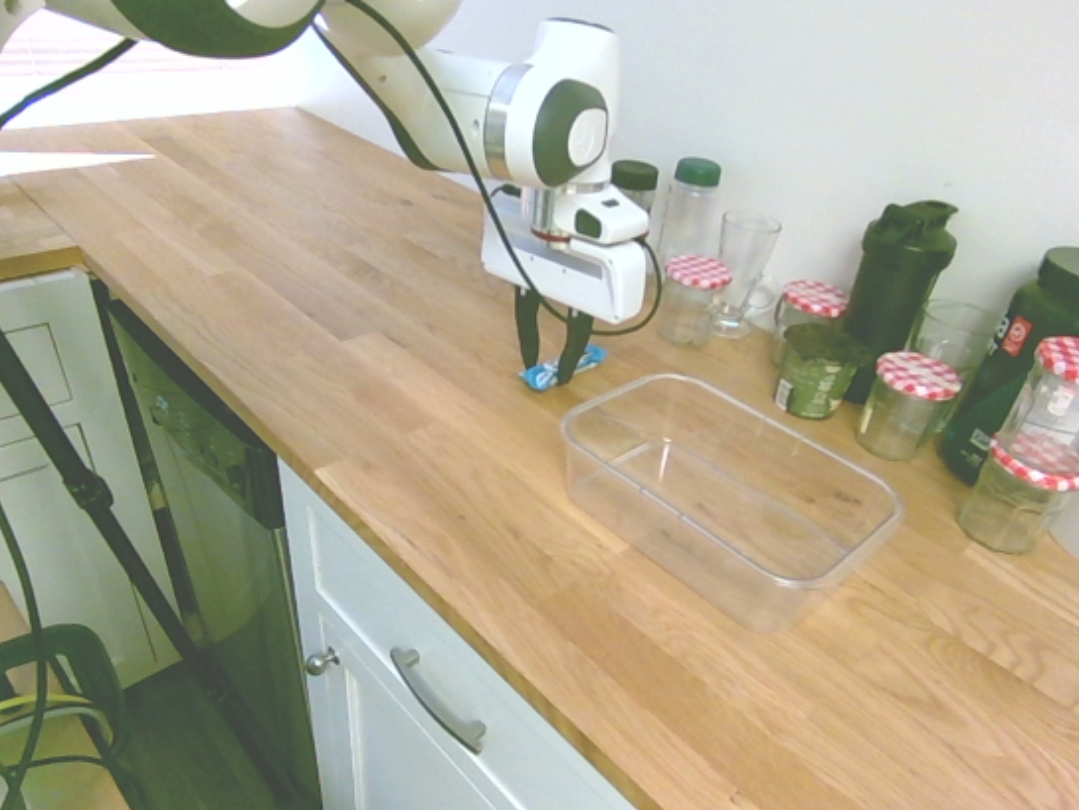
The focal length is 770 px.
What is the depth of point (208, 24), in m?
0.28
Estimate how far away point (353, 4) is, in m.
0.42
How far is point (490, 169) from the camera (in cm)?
65.9
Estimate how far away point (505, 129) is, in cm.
62.2
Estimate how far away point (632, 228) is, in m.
0.73
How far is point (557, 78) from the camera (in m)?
0.61
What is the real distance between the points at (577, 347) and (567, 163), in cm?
22.0
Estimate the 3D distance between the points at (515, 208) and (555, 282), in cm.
8.9
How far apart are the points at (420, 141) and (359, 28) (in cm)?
21.9
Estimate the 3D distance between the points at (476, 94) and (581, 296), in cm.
21.9
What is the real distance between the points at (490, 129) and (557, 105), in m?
0.06
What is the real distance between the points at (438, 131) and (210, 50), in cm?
37.6
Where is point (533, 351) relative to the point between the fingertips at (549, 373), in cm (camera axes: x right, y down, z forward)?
-1.8, -2.6, 0.7
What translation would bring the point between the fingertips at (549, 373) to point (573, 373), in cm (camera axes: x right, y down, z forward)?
2.5, 0.4, -3.1
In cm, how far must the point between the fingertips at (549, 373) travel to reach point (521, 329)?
5.8
